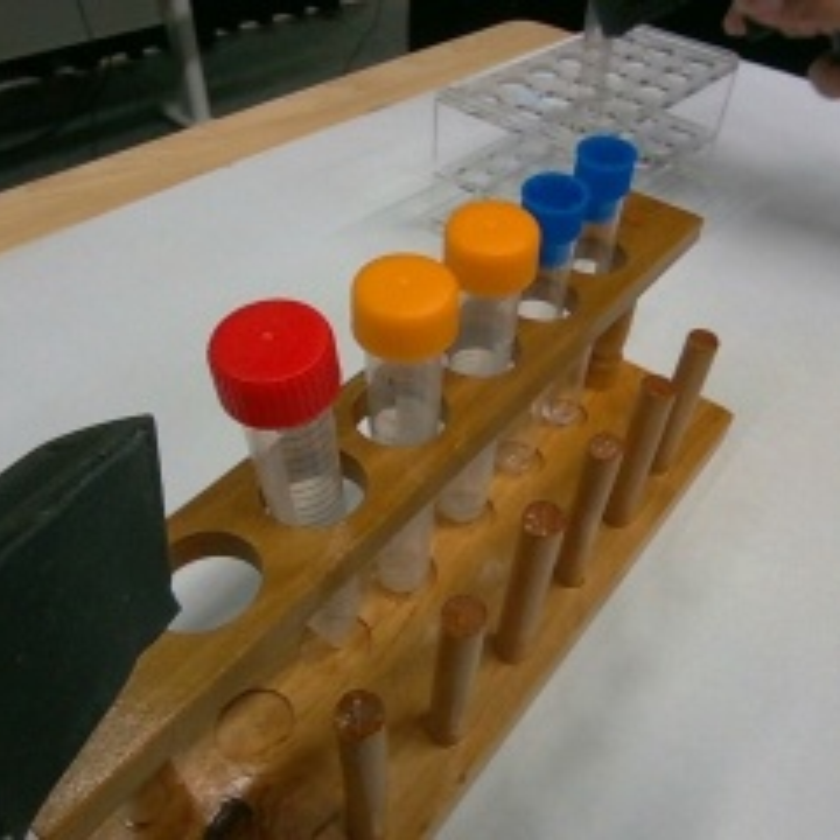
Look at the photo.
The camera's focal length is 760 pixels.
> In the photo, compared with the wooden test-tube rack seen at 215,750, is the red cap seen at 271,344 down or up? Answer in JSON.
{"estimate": "up"}
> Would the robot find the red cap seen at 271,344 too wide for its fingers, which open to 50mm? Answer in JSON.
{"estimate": false}
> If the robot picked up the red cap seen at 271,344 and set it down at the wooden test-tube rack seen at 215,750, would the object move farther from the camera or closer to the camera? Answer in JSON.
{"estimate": "farther"}
